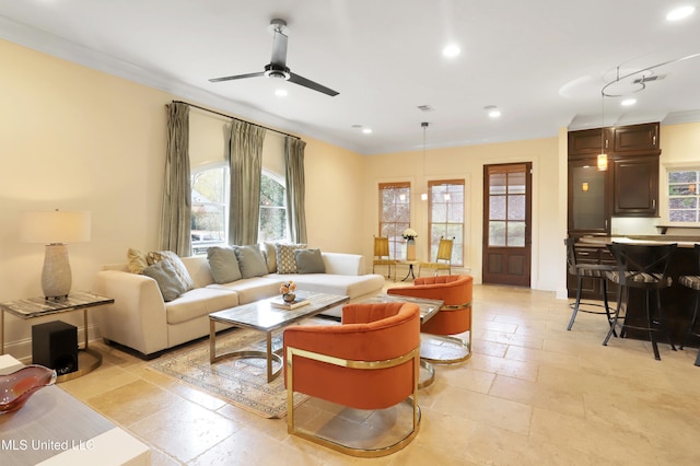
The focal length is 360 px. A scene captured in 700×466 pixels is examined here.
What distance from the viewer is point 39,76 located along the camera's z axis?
3.30m

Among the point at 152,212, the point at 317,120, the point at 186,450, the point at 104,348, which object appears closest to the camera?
the point at 186,450

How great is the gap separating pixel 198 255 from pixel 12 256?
1.82 meters

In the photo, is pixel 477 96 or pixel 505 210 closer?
pixel 477 96

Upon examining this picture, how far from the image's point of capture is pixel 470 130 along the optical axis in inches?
256

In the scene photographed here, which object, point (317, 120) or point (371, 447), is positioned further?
point (317, 120)

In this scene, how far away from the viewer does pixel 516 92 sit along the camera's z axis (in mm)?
4578

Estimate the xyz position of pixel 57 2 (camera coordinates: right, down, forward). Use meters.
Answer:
(-2.28, -1.79, 2.78)

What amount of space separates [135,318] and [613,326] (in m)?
4.65

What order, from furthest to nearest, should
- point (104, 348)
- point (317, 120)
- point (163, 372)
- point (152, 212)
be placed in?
point (317, 120), point (152, 212), point (104, 348), point (163, 372)

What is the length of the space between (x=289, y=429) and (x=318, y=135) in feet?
18.2

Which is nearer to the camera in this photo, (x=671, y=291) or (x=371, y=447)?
(x=371, y=447)

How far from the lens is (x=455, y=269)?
7332 millimetres

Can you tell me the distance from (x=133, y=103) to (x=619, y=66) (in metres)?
5.30

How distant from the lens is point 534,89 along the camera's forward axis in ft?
14.6

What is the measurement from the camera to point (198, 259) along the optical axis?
176 inches

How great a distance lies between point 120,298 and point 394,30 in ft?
11.3

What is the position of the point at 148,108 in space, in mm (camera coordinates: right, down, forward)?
(-2345, -1442, 4152)

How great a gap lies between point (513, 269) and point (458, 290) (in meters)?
4.17

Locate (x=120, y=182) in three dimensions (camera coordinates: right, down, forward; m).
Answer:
(-2.52, -0.56, 3.92)

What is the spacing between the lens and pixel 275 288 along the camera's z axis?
4.53 meters

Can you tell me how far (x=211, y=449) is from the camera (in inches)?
79.1

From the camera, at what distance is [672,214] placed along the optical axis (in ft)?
18.2
